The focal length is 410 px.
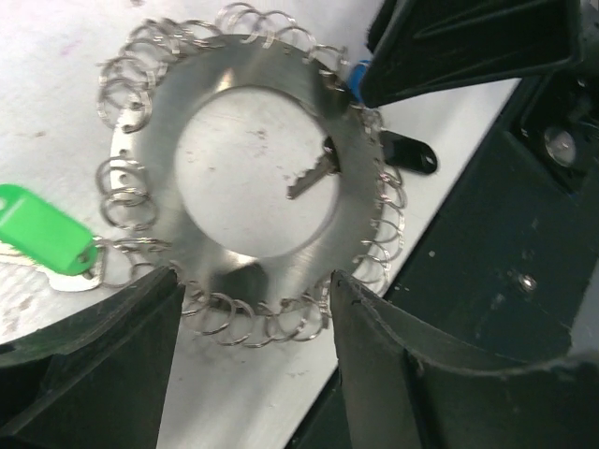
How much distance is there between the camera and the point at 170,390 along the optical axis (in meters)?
0.17

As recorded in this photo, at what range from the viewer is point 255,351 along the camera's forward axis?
0.617 feet

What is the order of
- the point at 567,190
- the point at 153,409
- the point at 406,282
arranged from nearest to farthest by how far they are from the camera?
1. the point at 153,409
2. the point at 406,282
3. the point at 567,190

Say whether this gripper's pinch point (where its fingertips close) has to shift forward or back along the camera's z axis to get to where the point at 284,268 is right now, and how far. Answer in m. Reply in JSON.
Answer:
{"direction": "forward", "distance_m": 0.053}

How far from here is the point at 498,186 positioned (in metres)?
0.28

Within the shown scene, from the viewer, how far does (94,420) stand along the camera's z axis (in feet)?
0.25

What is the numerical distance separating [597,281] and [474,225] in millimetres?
121

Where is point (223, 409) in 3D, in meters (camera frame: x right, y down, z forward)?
(-0.034, 0.082, 0.177)

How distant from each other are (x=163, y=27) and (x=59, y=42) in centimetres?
4.8

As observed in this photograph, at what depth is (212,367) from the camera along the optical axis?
0.584ft

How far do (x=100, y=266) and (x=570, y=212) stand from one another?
1.028 ft

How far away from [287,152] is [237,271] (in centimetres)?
6.8

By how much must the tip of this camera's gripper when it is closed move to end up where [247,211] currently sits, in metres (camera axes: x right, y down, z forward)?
(-0.008, -0.025, 0.049)

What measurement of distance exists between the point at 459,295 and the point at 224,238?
14.7cm

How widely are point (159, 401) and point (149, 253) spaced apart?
2.75 inches

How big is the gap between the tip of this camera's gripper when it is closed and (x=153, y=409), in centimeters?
5.5

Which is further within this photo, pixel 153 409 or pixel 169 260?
pixel 169 260

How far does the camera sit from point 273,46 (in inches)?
8.64

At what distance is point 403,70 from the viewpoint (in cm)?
17.4

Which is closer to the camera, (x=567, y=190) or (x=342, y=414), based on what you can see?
(x=342, y=414)

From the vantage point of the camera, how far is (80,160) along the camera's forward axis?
0.17 m

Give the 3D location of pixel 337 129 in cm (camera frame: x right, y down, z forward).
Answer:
(2.1, -5.3, 22.9)

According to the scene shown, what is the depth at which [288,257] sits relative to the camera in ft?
0.67

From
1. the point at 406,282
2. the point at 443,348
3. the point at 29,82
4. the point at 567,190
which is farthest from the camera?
the point at 567,190

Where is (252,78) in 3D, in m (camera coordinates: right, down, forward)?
(-0.025, -0.076, 0.210)

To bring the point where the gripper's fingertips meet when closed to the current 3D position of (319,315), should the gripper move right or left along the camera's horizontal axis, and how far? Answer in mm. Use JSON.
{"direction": "right", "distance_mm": 27}

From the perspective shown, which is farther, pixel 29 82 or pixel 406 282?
pixel 406 282
